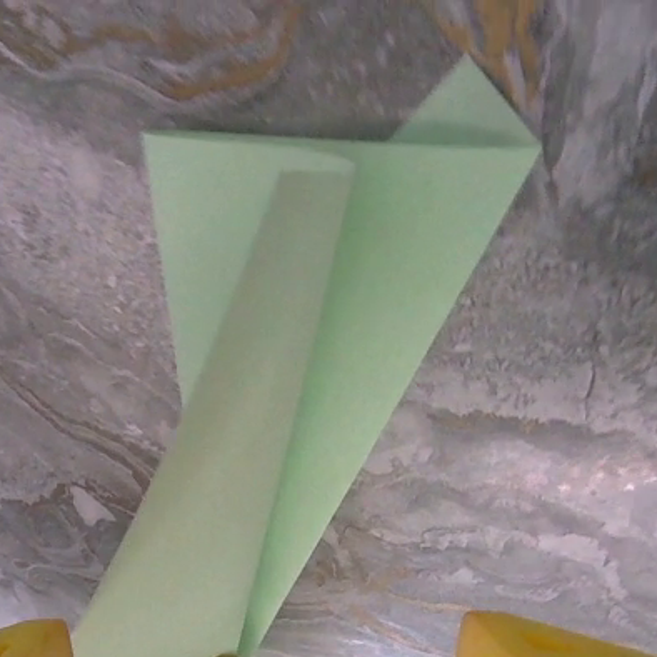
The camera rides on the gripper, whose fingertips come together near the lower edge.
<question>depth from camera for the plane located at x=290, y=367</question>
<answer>Around 0.130 m.</answer>
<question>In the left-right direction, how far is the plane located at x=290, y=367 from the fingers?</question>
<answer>Right by 0.006 m.</answer>
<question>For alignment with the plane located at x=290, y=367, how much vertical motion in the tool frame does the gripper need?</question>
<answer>Up by 0.022 m.</answer>
